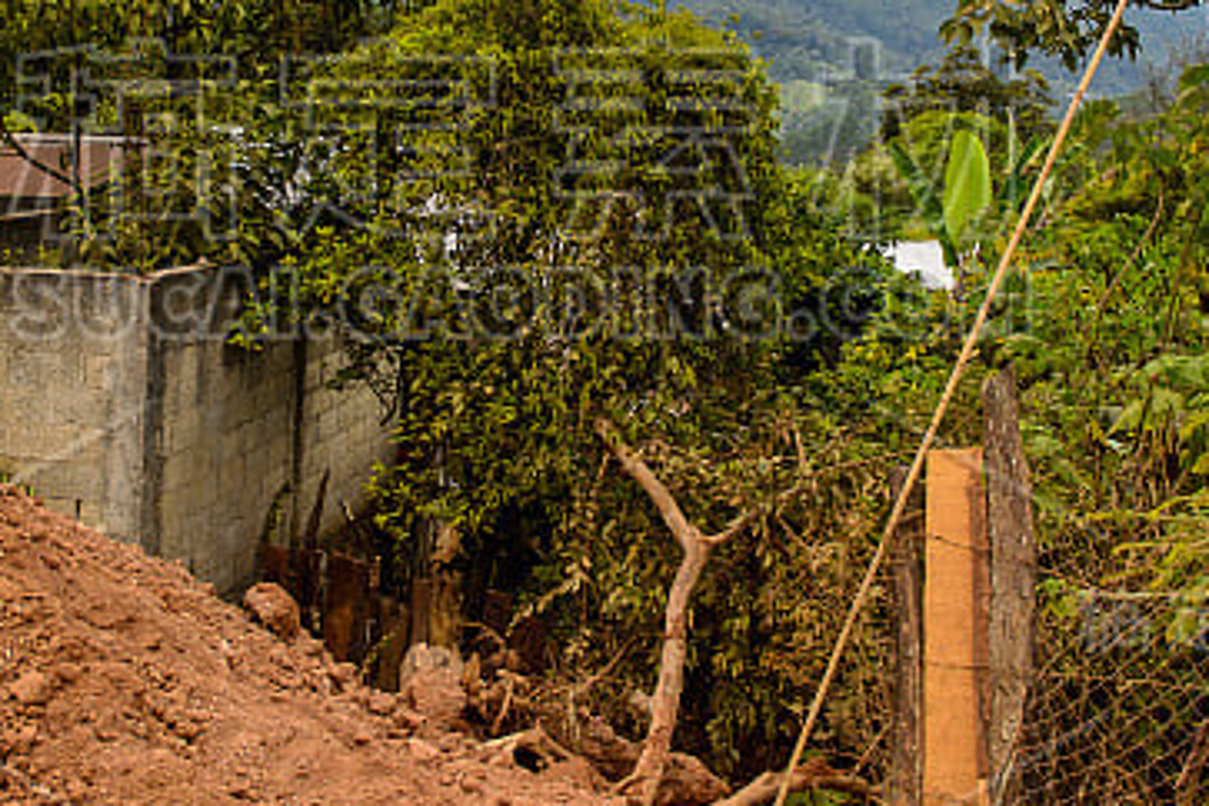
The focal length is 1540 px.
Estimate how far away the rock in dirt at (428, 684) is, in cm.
602.9
